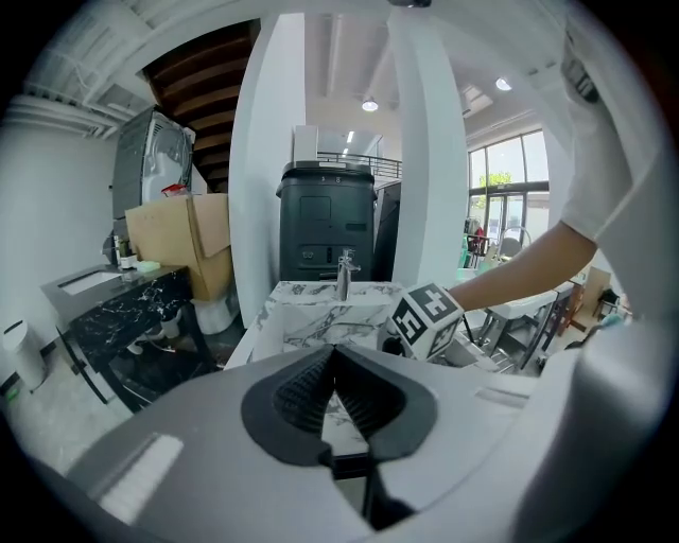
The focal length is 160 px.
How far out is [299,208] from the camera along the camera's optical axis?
79.3 cm

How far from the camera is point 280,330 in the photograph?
448 mm

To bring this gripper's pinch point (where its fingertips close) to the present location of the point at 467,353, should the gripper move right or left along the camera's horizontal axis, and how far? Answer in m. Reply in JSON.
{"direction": "right", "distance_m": 0.245}

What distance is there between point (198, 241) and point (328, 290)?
21.90 inches

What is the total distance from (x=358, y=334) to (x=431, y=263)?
40.9cm

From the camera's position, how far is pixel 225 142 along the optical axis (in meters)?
1.461

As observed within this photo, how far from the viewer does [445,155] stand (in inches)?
18.98

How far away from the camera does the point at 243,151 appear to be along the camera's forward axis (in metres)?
0.611

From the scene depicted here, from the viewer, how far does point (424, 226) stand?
55.9 cm

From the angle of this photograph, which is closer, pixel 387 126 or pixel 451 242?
pixel 451 242

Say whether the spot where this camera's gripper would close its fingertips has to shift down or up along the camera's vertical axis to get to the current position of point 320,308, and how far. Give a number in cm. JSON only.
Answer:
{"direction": "down", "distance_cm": 6.9}

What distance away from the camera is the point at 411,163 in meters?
0.613

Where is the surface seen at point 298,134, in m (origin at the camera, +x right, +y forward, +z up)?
(-0.446, 1.550, 1.620)

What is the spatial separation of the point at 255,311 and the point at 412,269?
0.856 meters

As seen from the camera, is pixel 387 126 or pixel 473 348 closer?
pixel 473 348

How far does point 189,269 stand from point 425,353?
0.840 meters

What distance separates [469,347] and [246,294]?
94.8 centimetres

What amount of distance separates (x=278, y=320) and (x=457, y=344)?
446 mm

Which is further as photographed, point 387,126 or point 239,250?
point 387,126

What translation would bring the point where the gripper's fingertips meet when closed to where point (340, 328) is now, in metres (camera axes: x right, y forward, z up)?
(0.006, 0.408, -0.146)

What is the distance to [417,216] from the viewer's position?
60.7 cm

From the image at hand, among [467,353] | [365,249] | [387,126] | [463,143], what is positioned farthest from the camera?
[387,126]

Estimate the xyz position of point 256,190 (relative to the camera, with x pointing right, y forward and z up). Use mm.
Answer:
(-445, 785, 441)

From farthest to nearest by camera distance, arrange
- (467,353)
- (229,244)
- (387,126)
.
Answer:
(387,126) → (229,244) → (467,353)

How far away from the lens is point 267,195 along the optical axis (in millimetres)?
975

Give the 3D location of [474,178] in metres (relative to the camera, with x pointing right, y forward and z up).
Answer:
(5.266, 4.438, 3.443)

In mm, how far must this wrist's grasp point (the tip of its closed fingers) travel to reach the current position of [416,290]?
130
